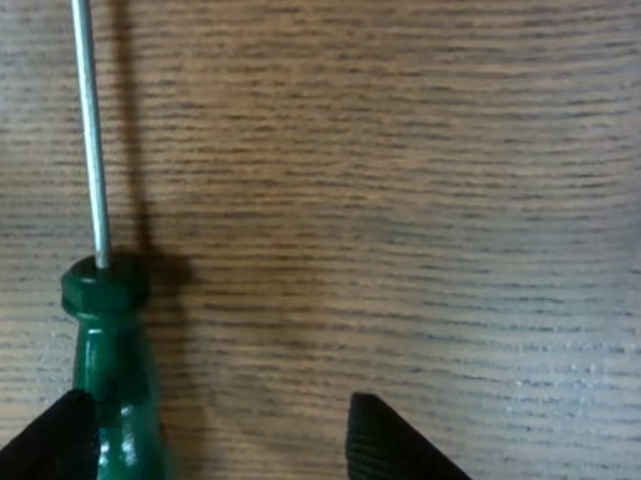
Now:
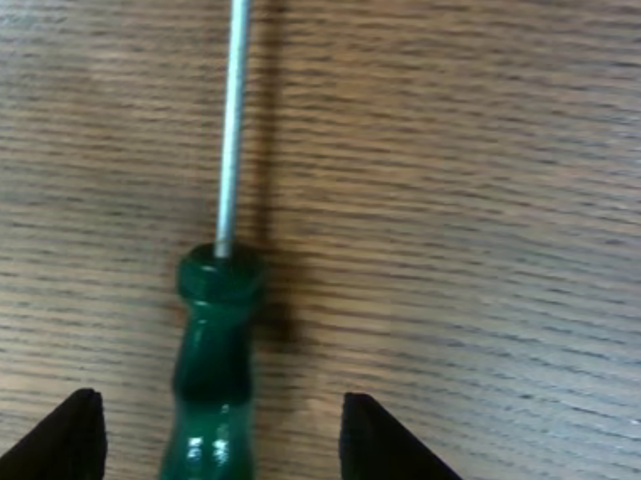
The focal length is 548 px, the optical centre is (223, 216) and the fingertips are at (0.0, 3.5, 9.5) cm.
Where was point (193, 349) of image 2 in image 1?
[88, 359]
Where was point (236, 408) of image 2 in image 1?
[138, 411]
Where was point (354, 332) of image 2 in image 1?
[246, 326]
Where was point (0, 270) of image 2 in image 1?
out of view
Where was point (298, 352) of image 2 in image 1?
[198, 351]
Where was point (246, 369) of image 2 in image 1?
[143, 373]
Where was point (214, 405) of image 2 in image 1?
[116, 410]
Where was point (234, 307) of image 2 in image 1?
[122, 315]
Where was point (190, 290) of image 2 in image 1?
[75, 303]
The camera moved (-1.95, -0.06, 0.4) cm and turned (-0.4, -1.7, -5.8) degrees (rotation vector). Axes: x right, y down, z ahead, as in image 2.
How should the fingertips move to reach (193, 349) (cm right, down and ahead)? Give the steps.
Match in image 1: (88, 359)
Lens distortion: small
Without the rotation = (88, 359) rotated by (0.4, 1.7, 5.8) degrees = (92, 340)
Shift in x = 92 − 193 = -101 px
Pixels from centre = 92 − 223 = -131 px
Depth = (focal length × move right − pixels from centre × move ahead) ÷ shift = (548 × (-1.95) − (-131) × 0.4) ÷ (-101) = (-1068.6 − (-52.4)) ÷ (-101) = -1016.2 ÷ (-101) = 10.1 cm
Right of the camera = (x − centre x) × depth ÷ focal length = (193 − 223) × 10.1 ÷ 548 = -0.6 cm
Down from the camera = (y − centre y) × depth ÷ focal length = (349 − 216) × 10.1 ÷ 548 = 2.5 cm
From the fingertips = (right, down, depth) − fingertips = (-0.6, 2.5, 10.1) − (0.0, 3.5, 9.5) = (-0.6, -1.0, 0.6) cm
Would closing now pinch that exact spot? maybe
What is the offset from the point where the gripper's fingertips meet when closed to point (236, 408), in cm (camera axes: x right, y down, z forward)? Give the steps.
Match in image 1: (138, 411)
Lens distortion: small
Without the rotation = (138, 411) rotated by (0.4, 1.7, 5.8) degrees = (136, 397)
Shift in x = 136 − 236 = -100 px
Pixels from centre = 136 − 223 = -87 px
Depth = (focal length × move right − pixels from centre × move ahead) ÷ shift = (548 × (-1.95) − (-87) × 0.4) ÷ (-100) = (-1068.6 − (-34.8)) ÷ (-100) = -1033.8 ÷ (-100) = 10.3 cm
Right of the camera = (x − centre x) × depth ÷ focal length = (236 − 223) × 10.3 ÷ 548 = 0.2 cm
Down from the camera = (y − centre y) × depth ÷ focal length = (408 − 216) × 10.3 ÷ 548 = 3.6 cm
From the fingertips = (right, down, depth) − fingertips = (0.2, 3.6, 10.3) − (0.0, 3.5, 9.5) = (0.2, 0.1, 0.8) cm
Would closing now pinch that exact spot? maybe
